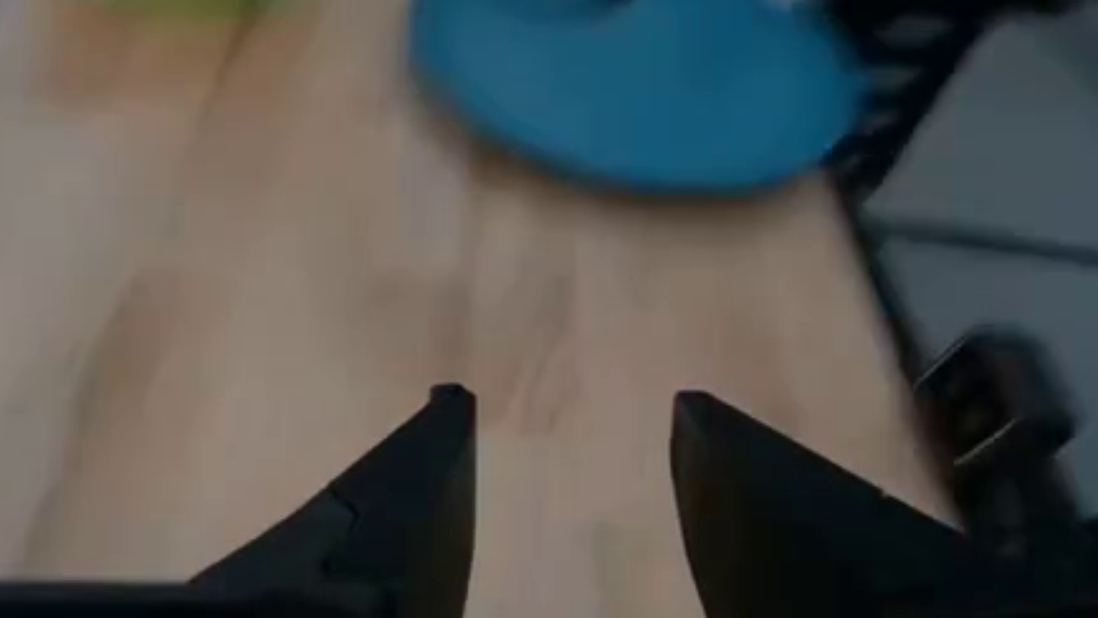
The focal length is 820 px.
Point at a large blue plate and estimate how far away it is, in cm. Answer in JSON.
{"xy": [633, 56], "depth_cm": 50.1}
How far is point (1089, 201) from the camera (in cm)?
203.8
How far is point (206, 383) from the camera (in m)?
0.298
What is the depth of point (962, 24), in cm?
66.4
